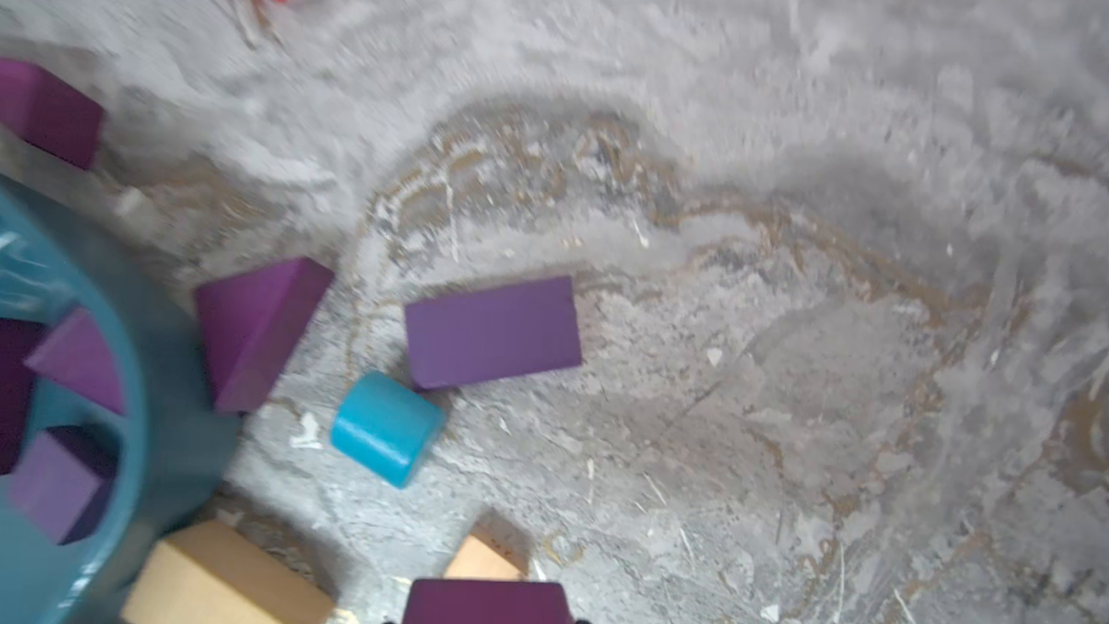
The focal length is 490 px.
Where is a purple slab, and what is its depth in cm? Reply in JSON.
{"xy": [500, 333], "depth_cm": 17.2}
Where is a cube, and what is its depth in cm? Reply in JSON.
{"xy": [220, 603], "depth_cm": 16.5}
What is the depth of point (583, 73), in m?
0.187
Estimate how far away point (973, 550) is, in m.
0.168
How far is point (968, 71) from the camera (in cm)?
17.3
